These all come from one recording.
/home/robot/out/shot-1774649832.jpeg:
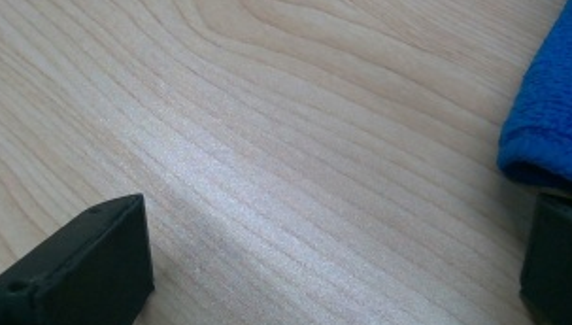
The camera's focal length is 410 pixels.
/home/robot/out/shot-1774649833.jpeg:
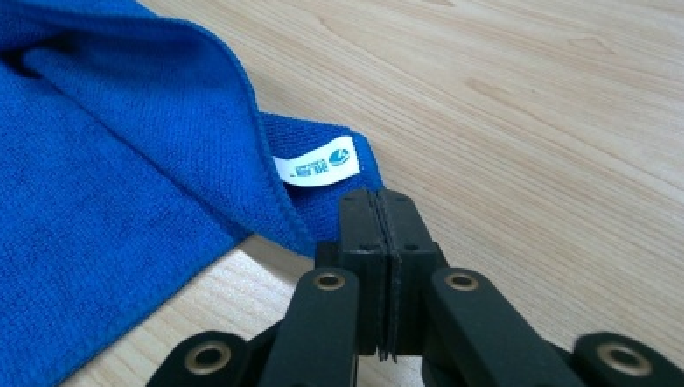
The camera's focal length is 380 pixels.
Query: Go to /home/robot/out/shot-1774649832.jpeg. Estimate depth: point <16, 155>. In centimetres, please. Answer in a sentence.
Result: The range from the camera to point <16, 155> is 11.8 cm.
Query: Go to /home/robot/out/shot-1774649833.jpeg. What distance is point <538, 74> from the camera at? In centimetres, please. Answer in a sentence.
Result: Point <538, 74> sits 18.2 cm from the camera.
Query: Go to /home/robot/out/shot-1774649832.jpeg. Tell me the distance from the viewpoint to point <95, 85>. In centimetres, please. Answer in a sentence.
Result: The camera's distance to point <95, 85> comes out to 13.0 cm.
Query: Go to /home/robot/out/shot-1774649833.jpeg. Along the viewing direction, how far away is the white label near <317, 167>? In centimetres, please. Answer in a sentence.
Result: The scene depth at the white label near <317, 167> is 13.6 cm.
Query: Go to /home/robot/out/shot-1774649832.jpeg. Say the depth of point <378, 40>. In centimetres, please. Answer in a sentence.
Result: The estimated depth of point <378, 40> from the camera is 13.5 cm.
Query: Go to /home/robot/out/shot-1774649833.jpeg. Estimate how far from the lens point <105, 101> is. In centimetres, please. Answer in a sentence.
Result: In camera coordinates, point <105, 101> has a depth of 16.5 cm.
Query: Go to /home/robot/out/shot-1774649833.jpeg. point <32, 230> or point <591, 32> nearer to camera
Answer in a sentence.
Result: Between point <32, 230> and point <591, 32>, the one closer to the camera is point <32, 230>.
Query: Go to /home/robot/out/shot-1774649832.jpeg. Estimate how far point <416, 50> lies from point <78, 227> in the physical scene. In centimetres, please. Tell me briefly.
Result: Straight-line distance, point <78, 227> to point <416, 50>: 11.0 cm.
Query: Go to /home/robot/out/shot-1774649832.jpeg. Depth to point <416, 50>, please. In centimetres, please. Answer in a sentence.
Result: The distance between the lens and point <416, 50> is 13.2 cm.
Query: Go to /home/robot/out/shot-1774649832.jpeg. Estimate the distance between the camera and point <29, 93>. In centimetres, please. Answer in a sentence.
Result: Point <29, 93> is at a depth of 12.9 cm.
